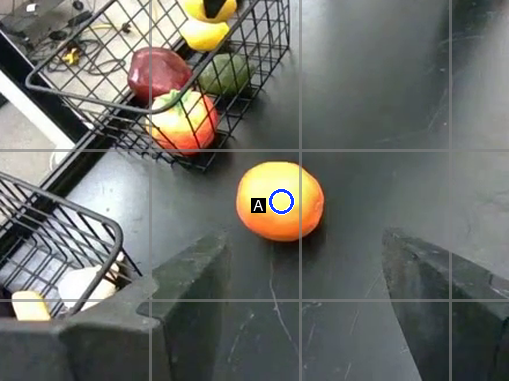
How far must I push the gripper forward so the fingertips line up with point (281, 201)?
Approx. 19 centimetres
